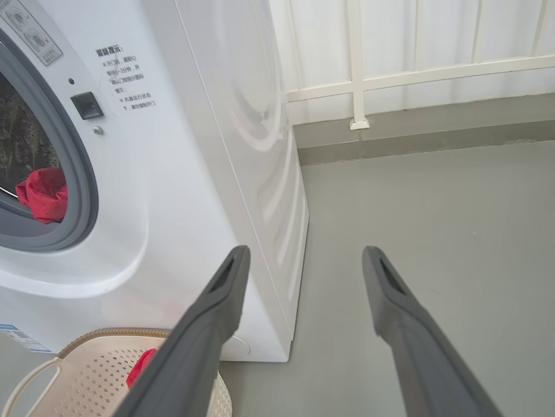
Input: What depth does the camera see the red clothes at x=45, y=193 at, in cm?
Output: Estimated at 42.4cm.
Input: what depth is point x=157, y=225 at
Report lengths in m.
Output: Around 0.308m.
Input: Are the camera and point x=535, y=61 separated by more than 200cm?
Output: No.
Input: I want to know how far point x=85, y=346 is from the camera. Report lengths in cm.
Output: I'd say 46.6cm.
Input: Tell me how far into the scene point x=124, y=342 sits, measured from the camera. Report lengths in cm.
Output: That's 47.0cm.
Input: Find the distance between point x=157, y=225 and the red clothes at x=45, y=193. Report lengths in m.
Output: That's roughly 0.244m.
